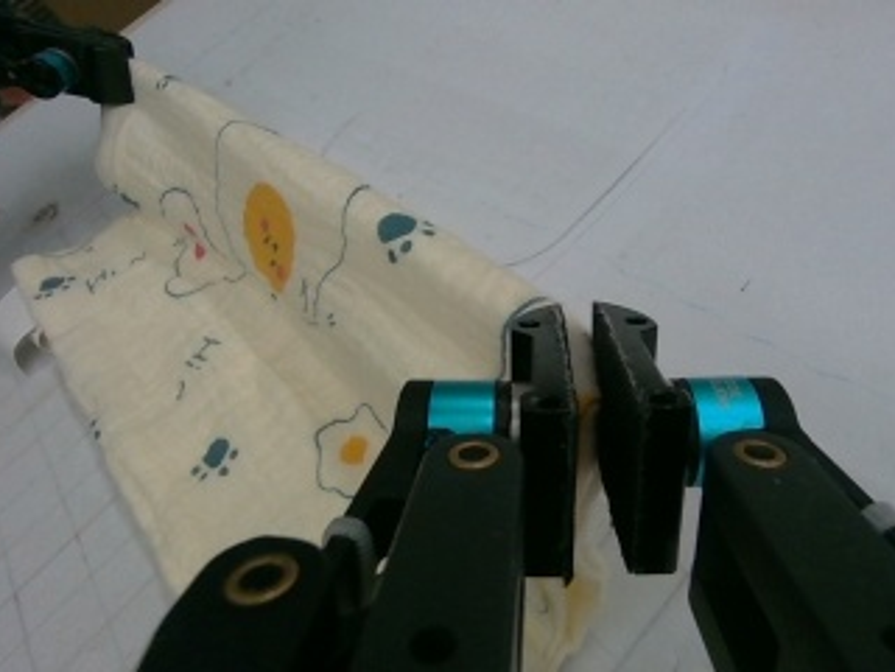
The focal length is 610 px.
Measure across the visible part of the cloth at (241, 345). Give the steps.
Actual size: about 12.7 cm
Edges: (138, 521), (345, 172)
Apparent size = sqrt((345 - 138)^2 + (521 - 172)^2) = 406 px
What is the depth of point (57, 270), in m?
0.281
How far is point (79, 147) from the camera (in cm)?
38.1
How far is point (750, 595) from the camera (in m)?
0.061
